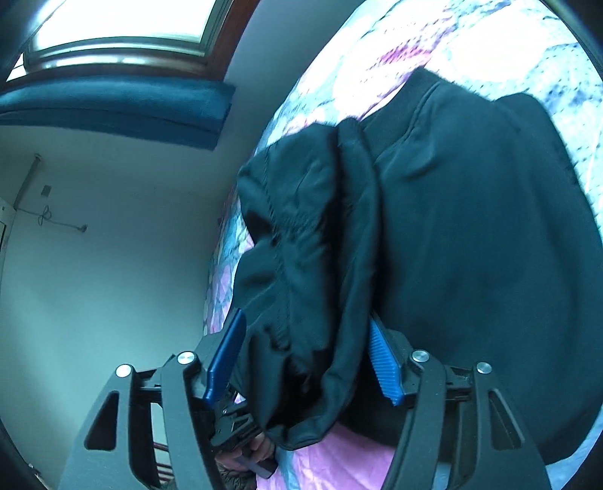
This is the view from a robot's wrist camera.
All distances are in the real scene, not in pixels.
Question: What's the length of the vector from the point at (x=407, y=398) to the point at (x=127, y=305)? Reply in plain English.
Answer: 134.2 cm or so.

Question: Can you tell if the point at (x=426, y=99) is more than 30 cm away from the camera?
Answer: Nope

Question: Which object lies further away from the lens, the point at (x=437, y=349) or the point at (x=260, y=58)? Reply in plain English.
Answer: Farther: the point at (x=260, y=58)

